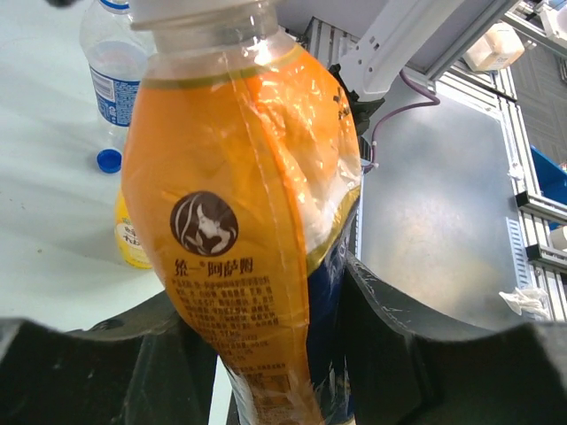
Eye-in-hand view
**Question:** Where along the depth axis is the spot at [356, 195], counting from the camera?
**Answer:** Approx. 9.0 centimetres

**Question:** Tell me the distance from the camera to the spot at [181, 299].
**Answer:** Approx. 8.3 centimetres

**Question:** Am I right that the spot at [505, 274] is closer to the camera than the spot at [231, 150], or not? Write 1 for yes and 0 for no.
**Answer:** 0

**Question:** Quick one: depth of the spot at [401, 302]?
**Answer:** Approx. 8.9 centimetres

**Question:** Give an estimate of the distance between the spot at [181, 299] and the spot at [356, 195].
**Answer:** Approx. 5.1 centimetres

